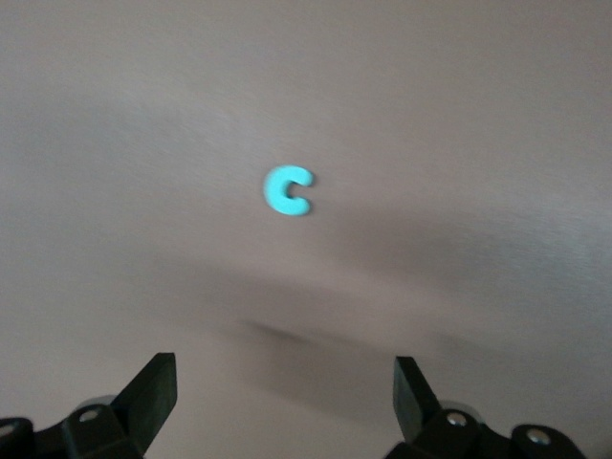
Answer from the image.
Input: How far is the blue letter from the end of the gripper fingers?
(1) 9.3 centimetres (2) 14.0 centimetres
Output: 1
